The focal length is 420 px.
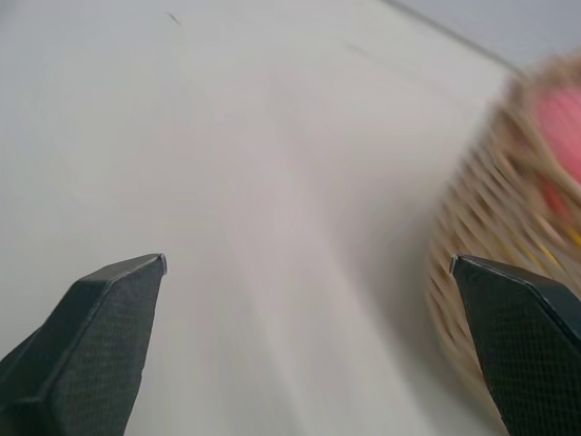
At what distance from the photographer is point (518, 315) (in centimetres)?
7.5

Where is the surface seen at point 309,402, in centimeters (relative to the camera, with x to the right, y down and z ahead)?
(0.8, 7.8, 17.2)

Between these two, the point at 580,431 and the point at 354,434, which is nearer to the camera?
the point at 580,431

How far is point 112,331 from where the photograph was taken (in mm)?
70

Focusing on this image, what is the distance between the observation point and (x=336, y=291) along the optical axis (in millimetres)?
214

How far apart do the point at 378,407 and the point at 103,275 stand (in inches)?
5.54

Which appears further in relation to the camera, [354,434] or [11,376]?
[354,434]

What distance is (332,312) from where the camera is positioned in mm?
205

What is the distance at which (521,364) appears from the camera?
7.4cm

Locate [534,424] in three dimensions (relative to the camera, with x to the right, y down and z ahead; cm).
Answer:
(4.1, 3.5, 7.0)

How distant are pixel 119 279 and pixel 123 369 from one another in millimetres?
17

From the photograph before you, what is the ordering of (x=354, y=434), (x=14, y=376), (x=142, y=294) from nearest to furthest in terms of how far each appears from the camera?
1. (x=14, y=376)
2. (x=142, y=294)
3. (x=354, y=434)

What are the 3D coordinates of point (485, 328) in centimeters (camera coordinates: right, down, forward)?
(4.1, 2.3, 8.7)

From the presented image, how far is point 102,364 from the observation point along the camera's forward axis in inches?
2.62

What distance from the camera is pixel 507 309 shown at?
7.9 cm

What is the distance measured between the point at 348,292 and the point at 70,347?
6.64 inches

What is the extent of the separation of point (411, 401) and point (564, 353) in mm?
130

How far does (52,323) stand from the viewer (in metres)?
0.063

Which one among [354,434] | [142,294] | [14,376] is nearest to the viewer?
[14,376]

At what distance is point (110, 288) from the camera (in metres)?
0.070

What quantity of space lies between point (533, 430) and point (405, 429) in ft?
0.370

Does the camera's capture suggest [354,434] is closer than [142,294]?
No

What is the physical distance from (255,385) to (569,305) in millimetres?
132
